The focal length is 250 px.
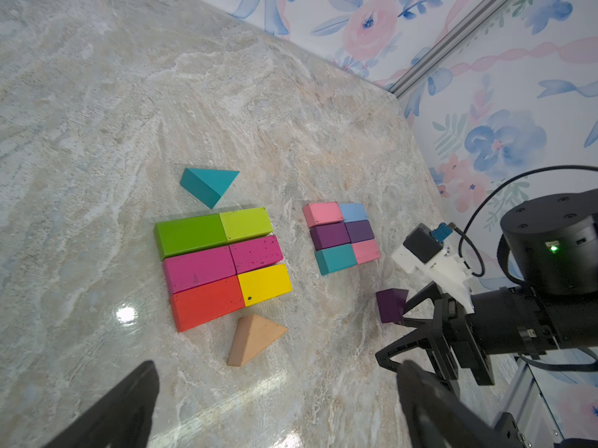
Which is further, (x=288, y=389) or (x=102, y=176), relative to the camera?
(x=288, y=389)

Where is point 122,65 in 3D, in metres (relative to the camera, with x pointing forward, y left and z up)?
(0.259, 0.192, 0.161)

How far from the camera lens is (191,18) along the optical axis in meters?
0.351

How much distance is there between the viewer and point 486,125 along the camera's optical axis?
65.0cm

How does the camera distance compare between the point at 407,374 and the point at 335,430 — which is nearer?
the point at 407,374

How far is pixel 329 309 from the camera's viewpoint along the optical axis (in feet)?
1.035

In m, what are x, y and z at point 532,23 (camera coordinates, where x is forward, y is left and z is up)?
(0.585, -0.494, 0.400)

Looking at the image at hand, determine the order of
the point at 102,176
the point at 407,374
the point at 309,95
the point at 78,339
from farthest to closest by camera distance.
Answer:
the point at 309,95
the point at 102,176
the point at 78,339
the point at 407,374

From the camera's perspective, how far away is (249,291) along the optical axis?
0.241 m

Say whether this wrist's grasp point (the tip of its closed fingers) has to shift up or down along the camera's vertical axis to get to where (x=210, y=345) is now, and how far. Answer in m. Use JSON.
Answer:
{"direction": "down", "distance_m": 0.050}

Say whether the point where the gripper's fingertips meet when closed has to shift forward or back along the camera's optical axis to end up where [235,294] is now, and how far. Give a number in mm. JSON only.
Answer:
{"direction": "forward", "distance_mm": 137}

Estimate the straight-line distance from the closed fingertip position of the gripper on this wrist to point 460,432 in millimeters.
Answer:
56

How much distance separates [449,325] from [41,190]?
0.375m

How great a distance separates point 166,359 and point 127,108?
231 millimetres

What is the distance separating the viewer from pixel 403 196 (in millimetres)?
554

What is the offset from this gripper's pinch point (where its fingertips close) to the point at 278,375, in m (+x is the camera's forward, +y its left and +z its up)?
(0.151, 0.013, -0.088)

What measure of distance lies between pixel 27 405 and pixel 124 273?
9.0 cm

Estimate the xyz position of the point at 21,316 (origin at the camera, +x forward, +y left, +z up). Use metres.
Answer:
(0.150, 0.184, -0.057)

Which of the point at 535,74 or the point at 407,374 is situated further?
the point at 535,74

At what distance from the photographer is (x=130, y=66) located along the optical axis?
0.265 m

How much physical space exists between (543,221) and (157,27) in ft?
1.487

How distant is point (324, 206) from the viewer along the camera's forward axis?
35.9 centimetres

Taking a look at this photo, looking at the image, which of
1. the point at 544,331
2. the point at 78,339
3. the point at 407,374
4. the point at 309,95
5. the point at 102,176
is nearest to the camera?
the point at 407,374

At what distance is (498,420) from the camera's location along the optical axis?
460 mm

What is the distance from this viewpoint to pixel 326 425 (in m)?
0.257

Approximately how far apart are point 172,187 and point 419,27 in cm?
68.1

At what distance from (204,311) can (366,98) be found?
591mm
